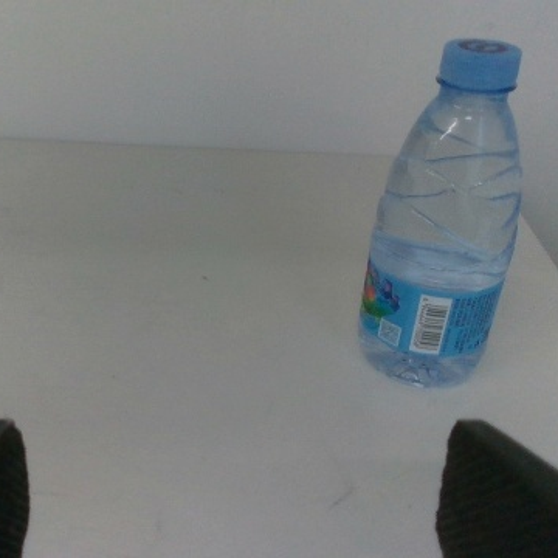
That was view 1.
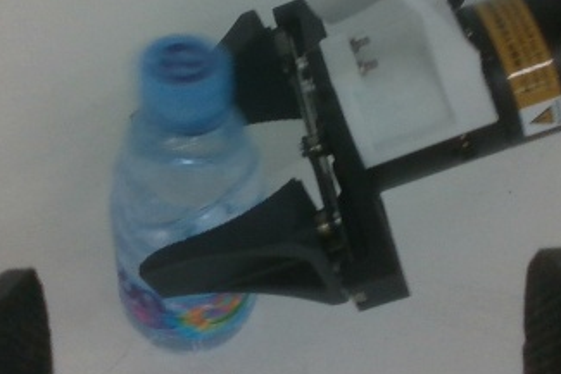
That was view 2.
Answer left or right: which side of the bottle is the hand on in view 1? Left
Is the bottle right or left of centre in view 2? Left
